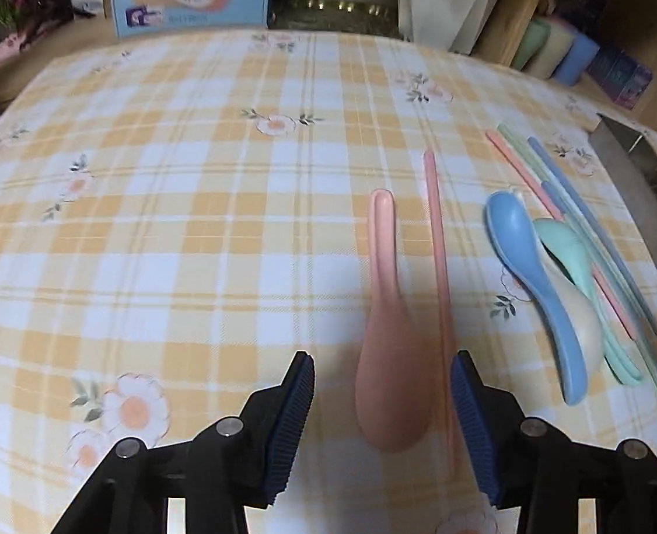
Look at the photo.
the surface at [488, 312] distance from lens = 19.6 centimeters
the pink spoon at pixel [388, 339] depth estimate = 18.0 centimeters
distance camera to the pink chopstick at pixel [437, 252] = 21.6 centimeters
